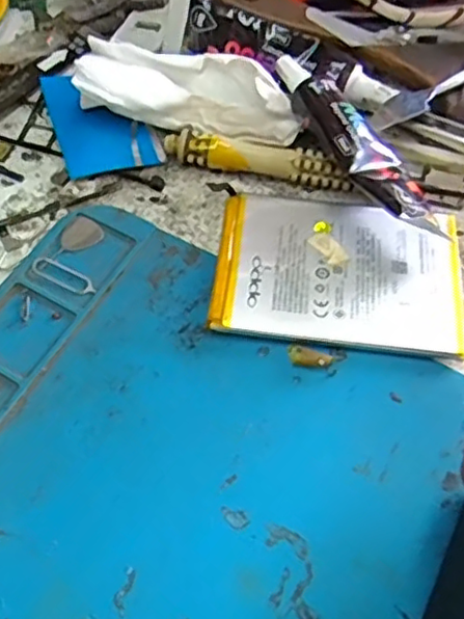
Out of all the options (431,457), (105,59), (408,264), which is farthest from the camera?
(105,59)

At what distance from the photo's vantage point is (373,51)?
0.289 meters

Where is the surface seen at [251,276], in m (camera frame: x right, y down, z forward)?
(0.007, -0.011, 0.234)

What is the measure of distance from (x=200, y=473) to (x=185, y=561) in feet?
0.088

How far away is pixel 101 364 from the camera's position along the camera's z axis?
0.217 metres

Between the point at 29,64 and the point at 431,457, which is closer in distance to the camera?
the point at 431,457

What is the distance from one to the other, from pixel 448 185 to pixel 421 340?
2.80 inches

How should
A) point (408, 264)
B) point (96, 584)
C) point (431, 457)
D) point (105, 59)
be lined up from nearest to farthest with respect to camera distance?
point (96, 584)
point (431, 457)
point (408, 264)
point (105, 59)

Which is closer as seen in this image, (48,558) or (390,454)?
(48,558)

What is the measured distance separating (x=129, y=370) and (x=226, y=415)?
0.036 meters

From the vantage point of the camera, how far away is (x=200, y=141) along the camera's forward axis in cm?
25.9

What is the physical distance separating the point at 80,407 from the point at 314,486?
78 mm

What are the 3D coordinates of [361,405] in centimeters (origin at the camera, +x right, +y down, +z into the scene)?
(4.2, 3.2, 21.3)

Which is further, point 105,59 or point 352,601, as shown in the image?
point 105,59

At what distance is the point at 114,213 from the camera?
25.2 cm

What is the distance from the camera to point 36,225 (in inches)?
9.83

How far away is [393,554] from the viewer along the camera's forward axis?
0.189 meters

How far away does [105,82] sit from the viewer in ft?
0.857

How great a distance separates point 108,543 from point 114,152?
0.509ft

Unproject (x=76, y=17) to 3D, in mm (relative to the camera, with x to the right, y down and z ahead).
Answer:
(-73, -135, 310)

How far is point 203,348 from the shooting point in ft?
0.730

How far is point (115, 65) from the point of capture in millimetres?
271

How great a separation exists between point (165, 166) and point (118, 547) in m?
0.151
